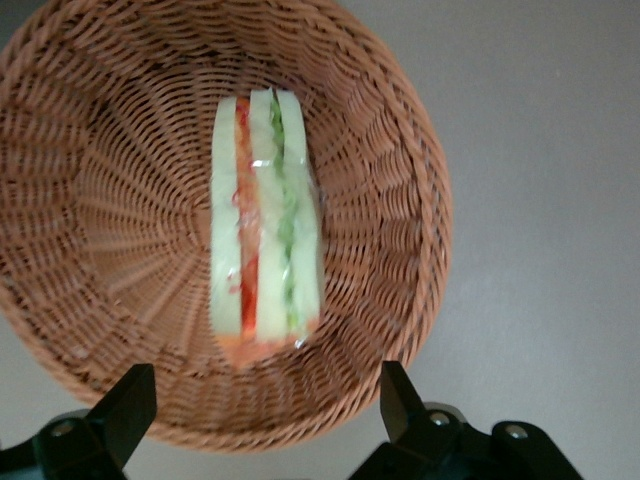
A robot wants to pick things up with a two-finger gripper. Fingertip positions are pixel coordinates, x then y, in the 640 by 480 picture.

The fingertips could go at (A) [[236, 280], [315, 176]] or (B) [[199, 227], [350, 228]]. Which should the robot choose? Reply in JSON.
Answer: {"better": "B", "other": "finger_hits_object"}

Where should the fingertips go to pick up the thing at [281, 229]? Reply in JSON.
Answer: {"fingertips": [[207, 226], [342, 221]]}

